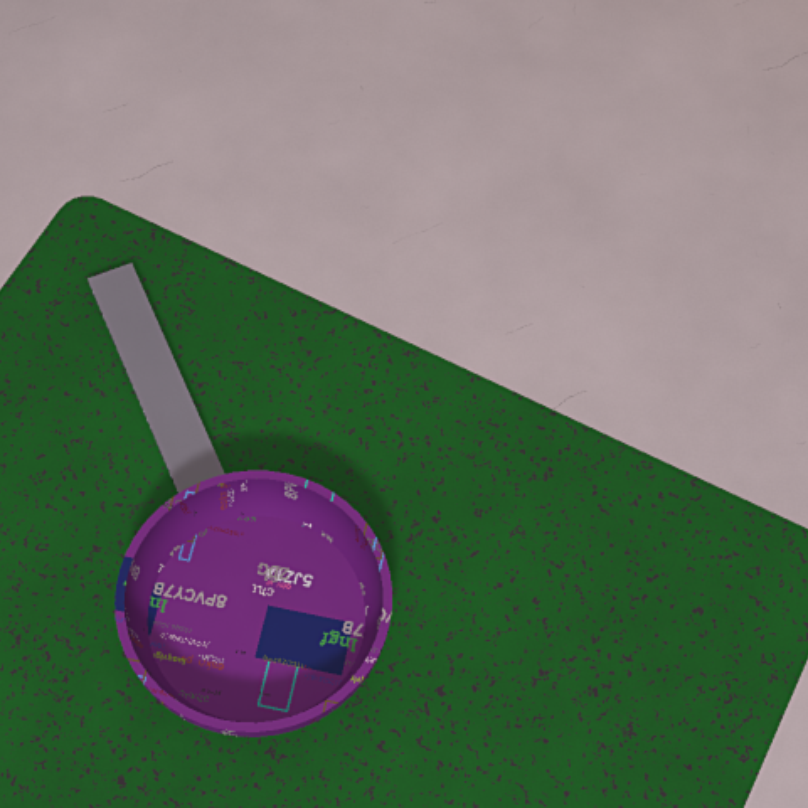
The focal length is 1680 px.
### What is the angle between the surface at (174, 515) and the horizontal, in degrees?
79

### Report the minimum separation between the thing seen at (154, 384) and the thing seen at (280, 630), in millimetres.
10

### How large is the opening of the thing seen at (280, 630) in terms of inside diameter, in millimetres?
96

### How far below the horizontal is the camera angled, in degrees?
63

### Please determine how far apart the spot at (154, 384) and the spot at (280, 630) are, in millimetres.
118

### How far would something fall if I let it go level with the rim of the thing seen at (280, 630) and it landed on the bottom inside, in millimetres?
21

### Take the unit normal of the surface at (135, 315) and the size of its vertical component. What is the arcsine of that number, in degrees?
90

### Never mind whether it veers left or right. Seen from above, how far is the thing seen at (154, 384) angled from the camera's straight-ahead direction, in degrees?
28

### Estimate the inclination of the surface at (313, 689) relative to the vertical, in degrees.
90

